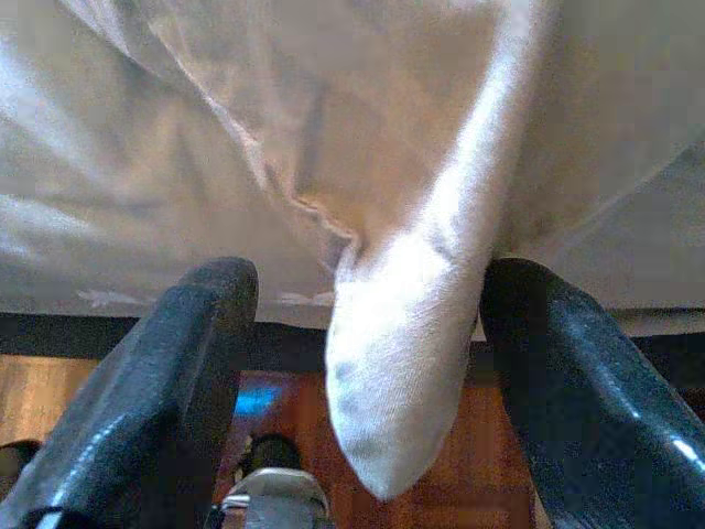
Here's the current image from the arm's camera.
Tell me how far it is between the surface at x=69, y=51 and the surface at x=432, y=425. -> About 6.8 inches.
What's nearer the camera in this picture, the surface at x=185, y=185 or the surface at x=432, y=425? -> The surface at x=432, y=425 is in front.
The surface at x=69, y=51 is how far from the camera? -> It's 6.1 inches away.
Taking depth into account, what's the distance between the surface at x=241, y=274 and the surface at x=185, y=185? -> That's roughly 3.6 inches.
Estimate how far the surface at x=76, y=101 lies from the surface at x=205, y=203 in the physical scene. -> My estimate is 2.3 inches.
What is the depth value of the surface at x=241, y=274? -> Maybe 3.4 inches.
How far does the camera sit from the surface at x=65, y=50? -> The camera is 6.1 inches from the surface at x=65, y=50.
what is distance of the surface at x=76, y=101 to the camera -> Looks like 6.2 inches.
